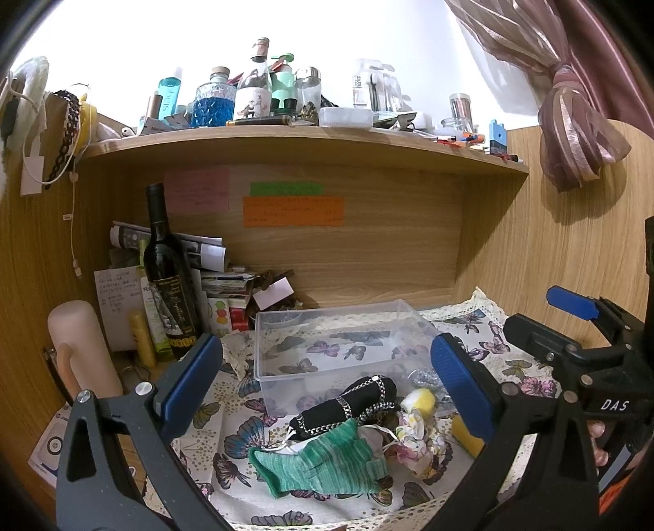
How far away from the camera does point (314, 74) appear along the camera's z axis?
33.2cm

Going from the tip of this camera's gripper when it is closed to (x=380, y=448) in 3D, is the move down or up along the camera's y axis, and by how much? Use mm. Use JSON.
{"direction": "down", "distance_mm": 139}

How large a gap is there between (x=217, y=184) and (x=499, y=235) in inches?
23.40

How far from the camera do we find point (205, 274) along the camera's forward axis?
1.260 ft

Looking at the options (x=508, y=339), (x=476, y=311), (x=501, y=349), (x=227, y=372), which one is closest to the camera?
(x=508, y=339)

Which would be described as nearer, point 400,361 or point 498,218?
point 400,361

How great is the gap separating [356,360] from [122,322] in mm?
401

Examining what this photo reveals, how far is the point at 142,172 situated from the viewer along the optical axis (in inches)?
15.35

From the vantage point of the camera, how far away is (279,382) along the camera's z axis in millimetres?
246

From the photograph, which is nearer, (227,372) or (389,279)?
(227,372)

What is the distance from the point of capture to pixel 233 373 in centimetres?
33.2

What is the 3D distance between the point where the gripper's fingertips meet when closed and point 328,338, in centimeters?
32.7

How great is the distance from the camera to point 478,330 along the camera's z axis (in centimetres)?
41.9

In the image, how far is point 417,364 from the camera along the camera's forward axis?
0.929 ft

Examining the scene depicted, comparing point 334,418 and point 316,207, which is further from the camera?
point 316,207

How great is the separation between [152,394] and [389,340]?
16.89 inches

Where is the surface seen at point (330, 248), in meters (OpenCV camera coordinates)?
(0.008, -0.032, 0.528)

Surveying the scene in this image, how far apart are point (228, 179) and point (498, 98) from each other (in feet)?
2.15

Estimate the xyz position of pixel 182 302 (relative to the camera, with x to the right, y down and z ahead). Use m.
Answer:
(-0.203, 0.054, 0.309)

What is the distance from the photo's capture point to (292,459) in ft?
0.52

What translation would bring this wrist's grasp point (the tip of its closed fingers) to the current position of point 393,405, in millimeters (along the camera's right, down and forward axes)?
(68, 110, 91)

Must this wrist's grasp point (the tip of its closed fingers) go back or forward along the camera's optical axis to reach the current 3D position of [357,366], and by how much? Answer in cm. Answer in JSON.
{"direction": "forward", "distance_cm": 13.3}

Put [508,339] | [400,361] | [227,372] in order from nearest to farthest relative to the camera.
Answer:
[508,339] < [400,361] < [227,372]

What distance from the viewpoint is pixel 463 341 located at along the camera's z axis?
0.40m

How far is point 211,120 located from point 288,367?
1.220 feet

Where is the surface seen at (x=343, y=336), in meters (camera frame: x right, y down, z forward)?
(0.031, 0.134, 0.452)

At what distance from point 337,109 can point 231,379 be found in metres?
0.38
